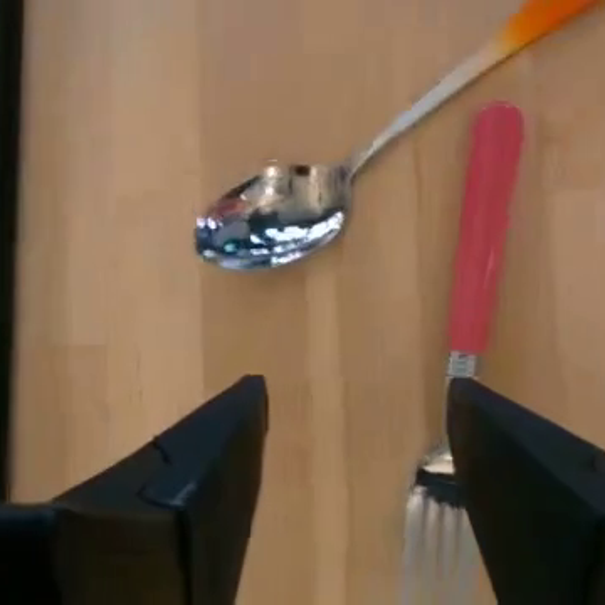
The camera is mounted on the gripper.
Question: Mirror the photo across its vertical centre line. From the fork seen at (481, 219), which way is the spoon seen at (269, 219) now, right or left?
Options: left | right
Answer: right

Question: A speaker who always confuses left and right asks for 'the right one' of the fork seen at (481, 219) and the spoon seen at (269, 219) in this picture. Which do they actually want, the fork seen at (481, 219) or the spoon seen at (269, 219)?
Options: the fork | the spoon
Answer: the spoon

